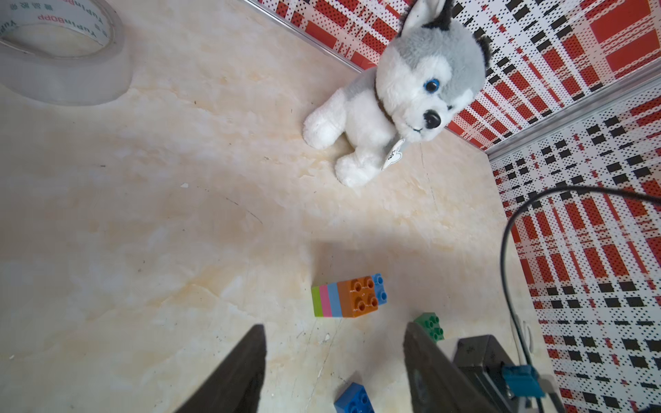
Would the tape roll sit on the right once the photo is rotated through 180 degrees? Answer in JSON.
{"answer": "yes"}
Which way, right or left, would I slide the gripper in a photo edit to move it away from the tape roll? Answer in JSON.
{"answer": "right"}
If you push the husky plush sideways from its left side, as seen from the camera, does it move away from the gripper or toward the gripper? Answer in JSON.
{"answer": "away from the gripper"}
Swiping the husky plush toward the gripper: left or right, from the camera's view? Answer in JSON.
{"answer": "left"}
